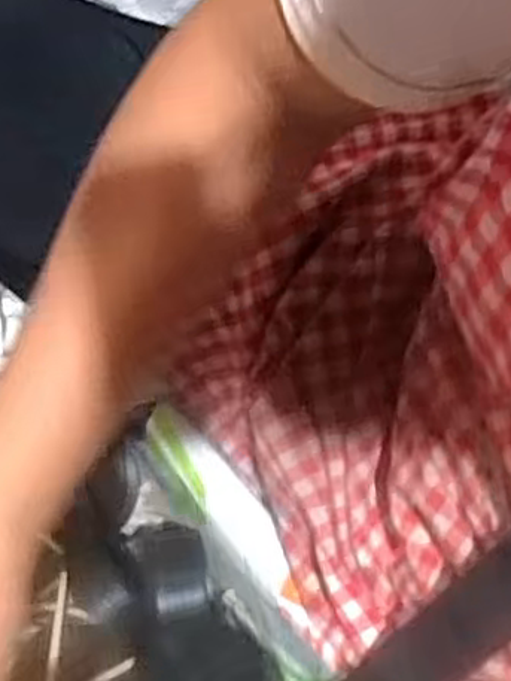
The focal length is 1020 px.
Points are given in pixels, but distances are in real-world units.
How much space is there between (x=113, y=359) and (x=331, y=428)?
144 millimetres

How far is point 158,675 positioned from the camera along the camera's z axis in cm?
55.0

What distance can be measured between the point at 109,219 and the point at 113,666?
29.0 centimetres

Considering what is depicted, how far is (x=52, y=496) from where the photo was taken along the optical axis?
364 millimetres

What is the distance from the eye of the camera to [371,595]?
457mm

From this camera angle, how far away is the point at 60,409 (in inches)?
14.23

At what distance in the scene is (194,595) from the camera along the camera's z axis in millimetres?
566

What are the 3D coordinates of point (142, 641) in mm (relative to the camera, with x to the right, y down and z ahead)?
(-62, 166, 552)

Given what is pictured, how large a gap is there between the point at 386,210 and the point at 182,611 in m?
0.247

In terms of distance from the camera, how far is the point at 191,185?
0.358 m

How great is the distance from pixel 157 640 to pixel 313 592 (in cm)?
11.1

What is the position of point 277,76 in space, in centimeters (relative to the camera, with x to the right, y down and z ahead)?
(0.7, -8.9, 35.5)

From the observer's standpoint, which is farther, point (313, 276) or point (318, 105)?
point (313, 276)

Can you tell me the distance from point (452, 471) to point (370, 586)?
0.245 ft

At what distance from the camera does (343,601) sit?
1.498 ft

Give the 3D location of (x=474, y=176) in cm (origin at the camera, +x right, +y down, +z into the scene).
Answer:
(6.2, -4.6, 29.9)

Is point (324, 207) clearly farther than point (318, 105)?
Yes

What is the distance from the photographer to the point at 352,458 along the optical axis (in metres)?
0.476

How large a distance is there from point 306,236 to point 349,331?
0.053 meters

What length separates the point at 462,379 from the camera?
0.412 metres
